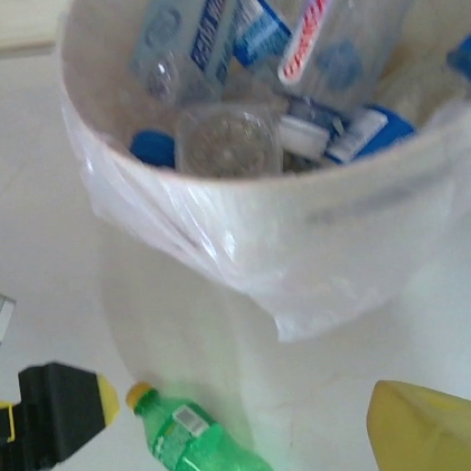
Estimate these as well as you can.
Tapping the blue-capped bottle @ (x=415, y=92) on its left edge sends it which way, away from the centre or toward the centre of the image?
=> away from the centre
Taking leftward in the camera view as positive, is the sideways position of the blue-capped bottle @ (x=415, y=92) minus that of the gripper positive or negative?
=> negative
